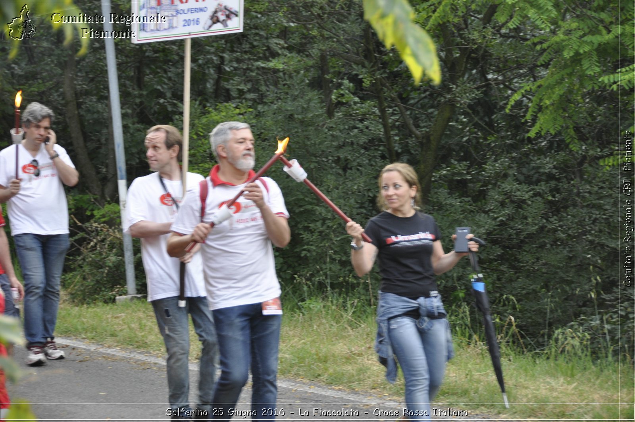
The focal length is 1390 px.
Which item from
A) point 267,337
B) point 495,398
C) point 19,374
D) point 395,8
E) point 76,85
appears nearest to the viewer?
point 19,374

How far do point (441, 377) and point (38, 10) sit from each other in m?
5.58

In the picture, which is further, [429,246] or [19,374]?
[429,246]

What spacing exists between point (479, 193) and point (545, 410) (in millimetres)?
12798

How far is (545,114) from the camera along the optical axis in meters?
15.7

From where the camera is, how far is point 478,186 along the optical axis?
861 inches

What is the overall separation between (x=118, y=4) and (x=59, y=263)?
37.0 feet

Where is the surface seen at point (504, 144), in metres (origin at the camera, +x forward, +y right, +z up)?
(22.44, 3.02, 1.08)

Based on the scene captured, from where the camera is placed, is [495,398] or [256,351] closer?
[256,351]

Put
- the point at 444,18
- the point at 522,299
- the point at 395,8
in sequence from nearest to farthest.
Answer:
the point at 395,8 → the point at 444,18 → the point at 522,299

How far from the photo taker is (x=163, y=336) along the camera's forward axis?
28.4ft

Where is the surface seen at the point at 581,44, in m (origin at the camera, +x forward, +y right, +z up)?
(13.87, 2.64, 1.66)

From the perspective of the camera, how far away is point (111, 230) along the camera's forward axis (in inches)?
798

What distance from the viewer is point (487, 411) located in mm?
9516

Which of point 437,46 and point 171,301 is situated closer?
point 171,301

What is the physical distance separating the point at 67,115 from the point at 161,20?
14.4 meters

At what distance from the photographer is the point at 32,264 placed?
1190 centimetres

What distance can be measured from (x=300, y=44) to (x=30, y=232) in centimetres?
1173

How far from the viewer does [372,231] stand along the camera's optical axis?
27.6 feet

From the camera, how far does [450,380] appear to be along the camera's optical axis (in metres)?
10.5

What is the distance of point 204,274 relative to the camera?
7.75 metres

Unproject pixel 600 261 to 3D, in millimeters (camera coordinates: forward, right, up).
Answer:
(18687, 3812, -680)

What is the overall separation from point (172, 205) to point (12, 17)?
6.18m
